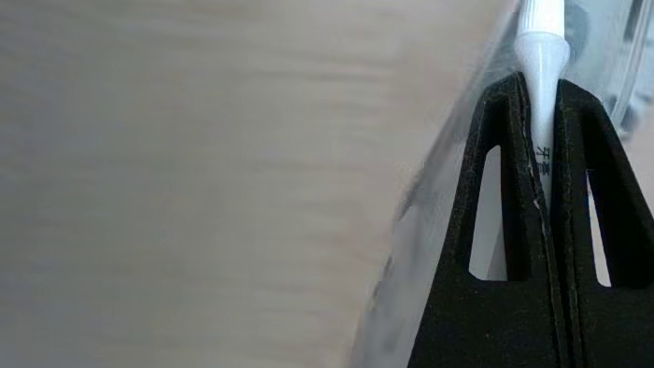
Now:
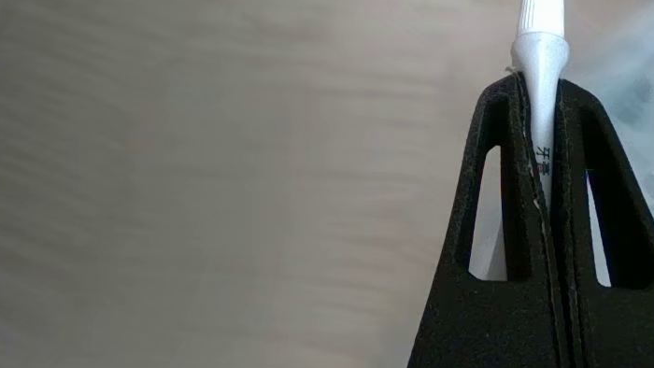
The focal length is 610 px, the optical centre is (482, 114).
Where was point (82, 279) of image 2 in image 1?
out of view
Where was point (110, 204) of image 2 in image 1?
[23, 202]
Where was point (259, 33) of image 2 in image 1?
[192, 10]
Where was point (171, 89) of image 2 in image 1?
[92, 73]
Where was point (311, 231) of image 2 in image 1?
[253, 228]
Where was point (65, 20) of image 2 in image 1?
out of view
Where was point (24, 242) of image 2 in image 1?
out of view
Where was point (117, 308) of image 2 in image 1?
[31, 320]
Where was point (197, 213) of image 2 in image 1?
[123, 211]
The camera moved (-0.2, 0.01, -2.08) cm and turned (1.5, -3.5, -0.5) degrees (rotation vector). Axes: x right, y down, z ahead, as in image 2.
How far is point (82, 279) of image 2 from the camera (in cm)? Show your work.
In image 1: out of view, so can't triangulate
Estimated depth ≈ 25.9 cm
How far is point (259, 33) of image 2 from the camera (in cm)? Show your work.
In image 1: (192, 10)
Lens distortion: small
With the camera's turn undone = (192, 10) rotated by (-1.5, 3.5, 0.5) degrees = (238, 27)
Disparity in x = 238 - 259 = -21 px
Pixels from centre = 238 - 482 = -244 px
Depth = (focal length * move right - pixels from centre * move ahead) / disparity = (610 * (-0.2) - (-244) * (-2.08)) / (-21) = (-122 - 507.52) / (-21) = -629.52 / (-21) = 30.0 cm
